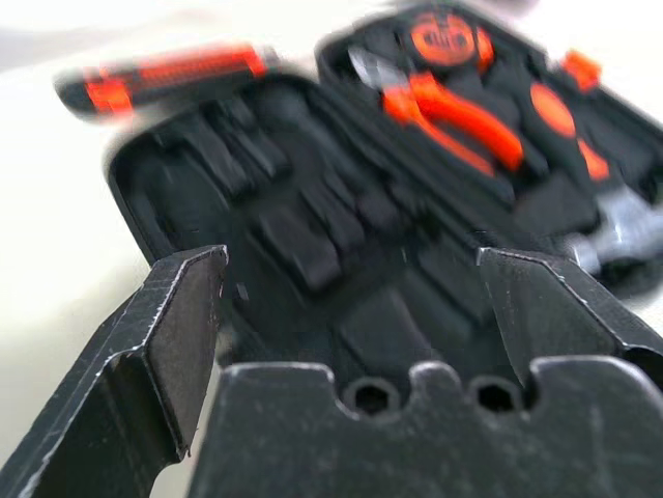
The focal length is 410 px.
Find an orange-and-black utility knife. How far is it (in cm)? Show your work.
Pixel: (111, 90)
Opposite edges: (61, 99), (276, 59)
Size in pixels = √((276 − 61)² + (99 − 59)²) = 219 px
Actual size ≈ 14.7 cm
Depth = focal length × actual size ÷ size in pixels = 410 × 14.7 ÷ 219 = 27.5 cm
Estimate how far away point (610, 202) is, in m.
0.226
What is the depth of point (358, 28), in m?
0.292
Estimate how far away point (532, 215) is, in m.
0.218
